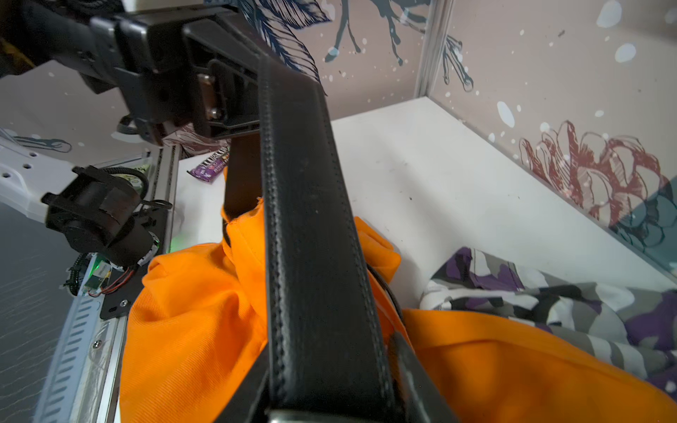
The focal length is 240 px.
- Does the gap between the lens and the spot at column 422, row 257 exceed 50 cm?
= no
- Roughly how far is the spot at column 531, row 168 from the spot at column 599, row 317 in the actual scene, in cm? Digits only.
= 36.1
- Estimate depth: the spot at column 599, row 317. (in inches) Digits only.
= 10.3
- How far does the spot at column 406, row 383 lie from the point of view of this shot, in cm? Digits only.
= 7.0
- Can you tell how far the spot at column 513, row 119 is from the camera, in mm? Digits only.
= 541
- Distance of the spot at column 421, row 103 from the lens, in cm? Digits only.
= 70.0
